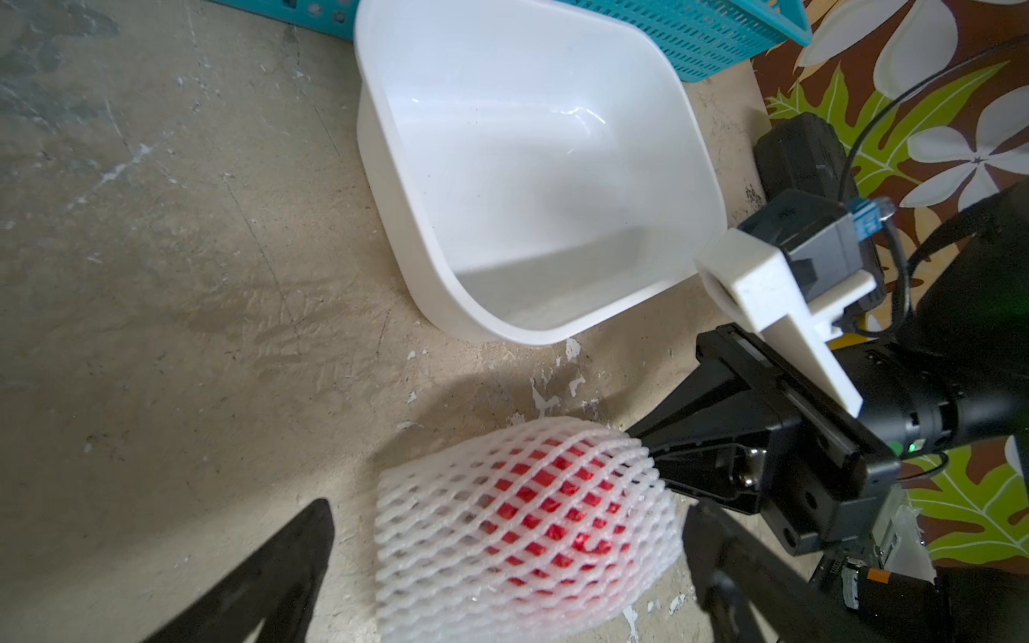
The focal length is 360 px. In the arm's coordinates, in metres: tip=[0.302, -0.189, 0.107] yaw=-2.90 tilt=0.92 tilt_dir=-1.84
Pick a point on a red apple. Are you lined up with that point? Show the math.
Red apple: pixel (557, 501)
Spot straight below the gripper: (417, 488)
Offset right in the image ≈ 0.042 m
Offset up in the image ≈ -0.003 m
Image right, in the arm's axes = (cos(yaw), sin(yaw)) = (cos(-2.90), sin(-2.90)) = (-0.971, -0.239)
Image up, in the arm's axes = (-sin(yaw), cos(yaw)) = (0.239, -0.971)
Move = offset right × image right + offset up × image up = 0.042 × (-0.971, -0.239) + (-0.003) × (0.239, -0.971) = (-0.041, -0.007) m
New position = tip + move = (0.302, -0.189) + (-0.041, -0.007) = (0.261, -0.196) m
Distance to move = √((-0.041)² + (-0.007)²) = 0.042 m
Lined up (within 0.02 m)? 0.042 ≥ 0.02, so no
